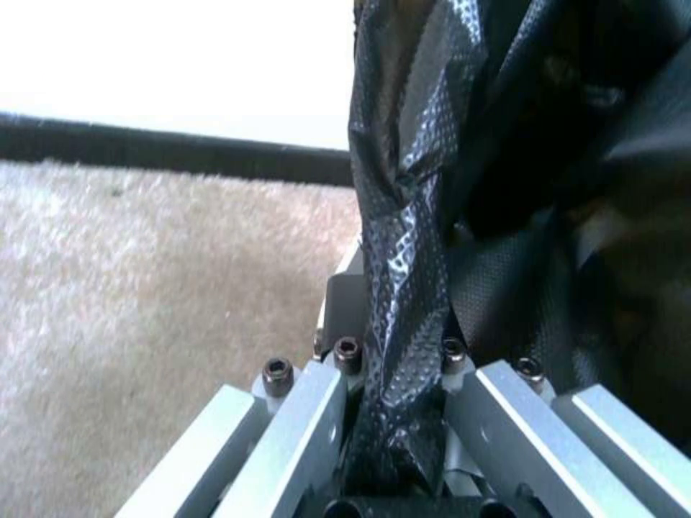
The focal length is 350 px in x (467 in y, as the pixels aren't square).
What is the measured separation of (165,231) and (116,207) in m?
0.062

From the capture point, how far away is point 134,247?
0.414m

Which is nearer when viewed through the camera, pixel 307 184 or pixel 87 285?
pixel 87 285

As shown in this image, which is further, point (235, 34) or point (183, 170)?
point (183, 170)

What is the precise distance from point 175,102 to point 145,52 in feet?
0.171

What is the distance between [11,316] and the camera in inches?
13.80

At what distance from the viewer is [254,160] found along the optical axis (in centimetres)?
47.8

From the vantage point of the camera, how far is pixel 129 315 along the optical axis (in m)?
0.384

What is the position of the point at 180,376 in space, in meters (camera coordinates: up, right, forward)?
(-0.096, -0.177, 0.374)

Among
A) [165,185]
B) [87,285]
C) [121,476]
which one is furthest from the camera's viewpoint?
[165,185]

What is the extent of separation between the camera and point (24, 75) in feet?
1.163

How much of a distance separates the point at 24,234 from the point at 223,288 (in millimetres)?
216

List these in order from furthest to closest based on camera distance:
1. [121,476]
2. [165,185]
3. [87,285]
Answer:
[165,185], [87,285], [121,476]

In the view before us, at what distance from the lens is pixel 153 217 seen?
1.427 feet

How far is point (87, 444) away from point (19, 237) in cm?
19.5

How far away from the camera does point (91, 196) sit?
422 millimetres

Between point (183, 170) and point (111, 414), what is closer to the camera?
point (111, 414)

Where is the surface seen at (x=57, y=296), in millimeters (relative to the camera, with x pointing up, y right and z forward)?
(-32, -307, 370)

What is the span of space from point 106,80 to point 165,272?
166 millimetres

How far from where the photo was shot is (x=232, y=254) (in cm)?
44.8

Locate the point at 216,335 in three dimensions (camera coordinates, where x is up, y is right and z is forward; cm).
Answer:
(-6.8, -14.9, 40.3)

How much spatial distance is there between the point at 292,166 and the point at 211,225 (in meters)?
0.127

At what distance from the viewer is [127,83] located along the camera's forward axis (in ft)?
1.246
